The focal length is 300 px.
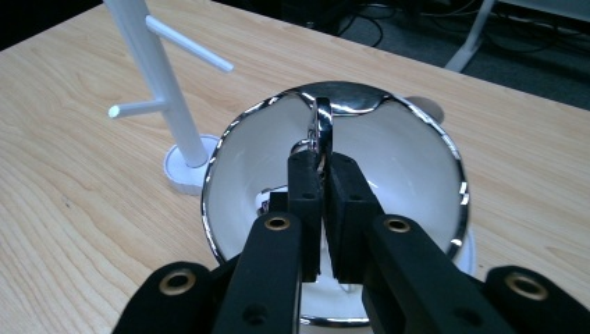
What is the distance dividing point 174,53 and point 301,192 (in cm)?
39.4

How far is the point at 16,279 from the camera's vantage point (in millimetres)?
227

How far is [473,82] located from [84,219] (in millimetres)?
403

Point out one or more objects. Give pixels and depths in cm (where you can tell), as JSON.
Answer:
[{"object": "white bowl", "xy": [418, 149], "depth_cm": 16.3}, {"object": "metal ring", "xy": [322, 128]}]

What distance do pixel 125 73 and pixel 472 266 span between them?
423mm

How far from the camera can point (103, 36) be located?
44.4cm

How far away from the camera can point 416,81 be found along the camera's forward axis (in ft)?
1.096

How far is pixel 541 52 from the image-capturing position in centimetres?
140.2

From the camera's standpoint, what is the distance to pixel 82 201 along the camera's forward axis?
0.266 m

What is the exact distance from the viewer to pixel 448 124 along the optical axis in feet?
0.956

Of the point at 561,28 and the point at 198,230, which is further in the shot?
the point at 561,28

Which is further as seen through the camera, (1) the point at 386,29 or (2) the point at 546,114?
(1) the point at 386,29

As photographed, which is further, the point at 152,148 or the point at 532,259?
the point at 152,148

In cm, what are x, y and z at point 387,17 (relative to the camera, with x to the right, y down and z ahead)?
(50.9, -81.7, 164.7)

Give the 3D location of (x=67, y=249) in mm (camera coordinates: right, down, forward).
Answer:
(-180, 66, 238)

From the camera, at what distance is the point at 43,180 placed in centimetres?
28.5

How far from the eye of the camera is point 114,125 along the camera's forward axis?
32.3 cm

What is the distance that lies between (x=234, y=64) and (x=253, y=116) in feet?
0.792
